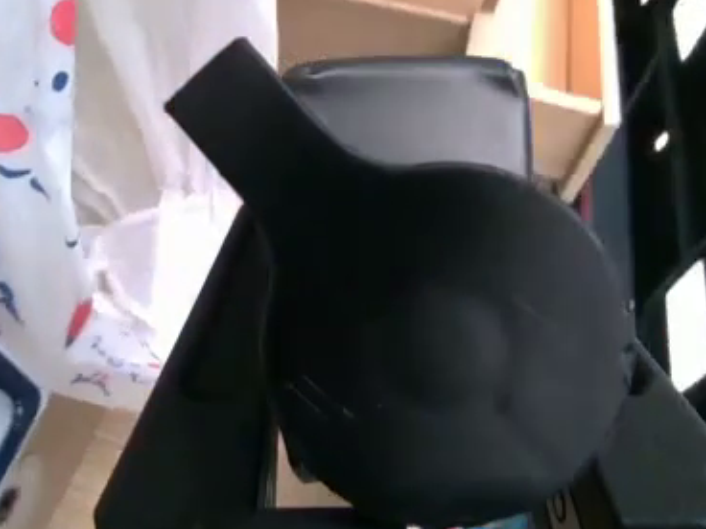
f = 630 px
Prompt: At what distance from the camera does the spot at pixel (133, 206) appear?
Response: approximately 42.2 cm

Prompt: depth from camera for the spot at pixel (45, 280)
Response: approximately 22.5 cm

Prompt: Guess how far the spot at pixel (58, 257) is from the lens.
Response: approximately 21.8 cm

